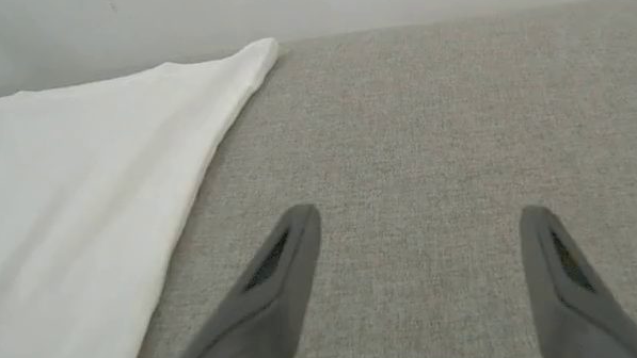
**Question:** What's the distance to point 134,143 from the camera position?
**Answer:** around 11.0 inches

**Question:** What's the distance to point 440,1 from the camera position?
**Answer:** around 17.9 inches

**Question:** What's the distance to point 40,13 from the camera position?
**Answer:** around 20.6 inches

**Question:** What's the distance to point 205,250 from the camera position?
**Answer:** around 8.6 inches

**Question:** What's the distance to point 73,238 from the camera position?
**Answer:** around 9.4 inches

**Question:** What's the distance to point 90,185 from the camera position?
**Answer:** around 10.4 inches

